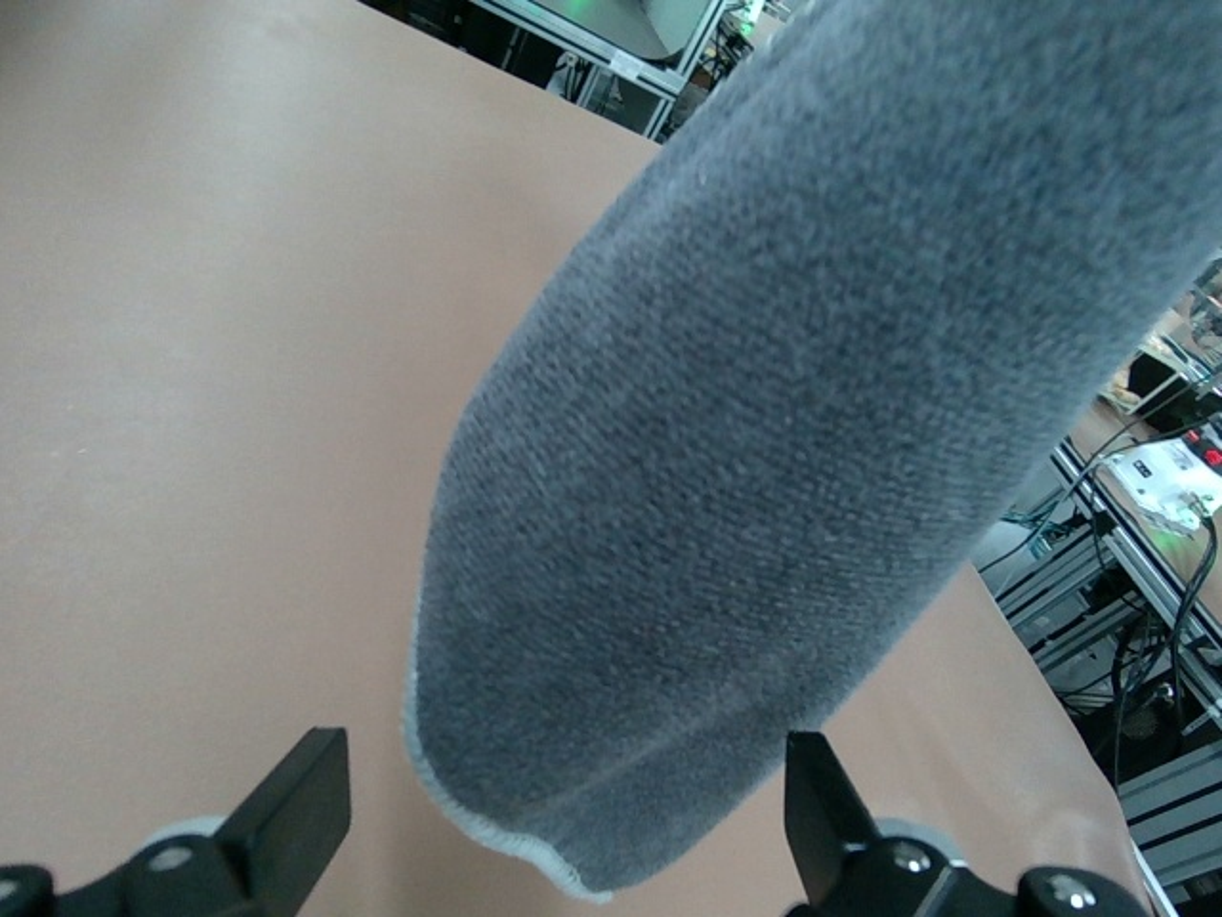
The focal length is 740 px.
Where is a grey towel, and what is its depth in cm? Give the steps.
Pixel: (774, 396)
Edges: (602, 222), (983, 531)
Span in the image = √((983 − 602)² + (531 − 222)²) = 491 px
Actual span ≈ 9.6 cm
Distance = focal length × actual span ÷ span in the image = 740 × 9.6 ÷ 491 = 14.5 cm
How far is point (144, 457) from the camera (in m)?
0.486
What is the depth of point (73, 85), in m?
0.733
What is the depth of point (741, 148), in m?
0.123
